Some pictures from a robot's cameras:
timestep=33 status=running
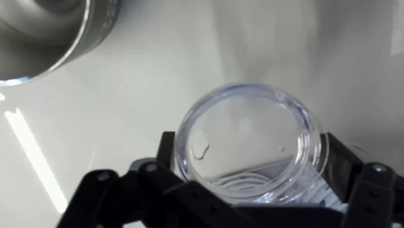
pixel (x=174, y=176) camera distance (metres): 0.11
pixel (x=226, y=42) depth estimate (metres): 0.23
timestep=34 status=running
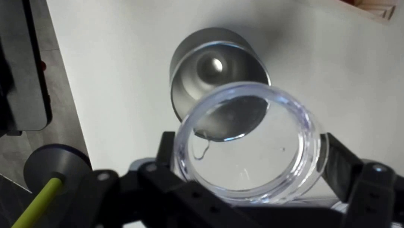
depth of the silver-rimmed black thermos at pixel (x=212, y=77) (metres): 0.30
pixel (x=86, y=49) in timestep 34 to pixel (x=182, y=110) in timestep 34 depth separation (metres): 0.07
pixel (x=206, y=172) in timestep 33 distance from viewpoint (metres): 0.28
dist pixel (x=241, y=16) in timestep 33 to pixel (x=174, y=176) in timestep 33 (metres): 0.16
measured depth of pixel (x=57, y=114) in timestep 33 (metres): 0.23
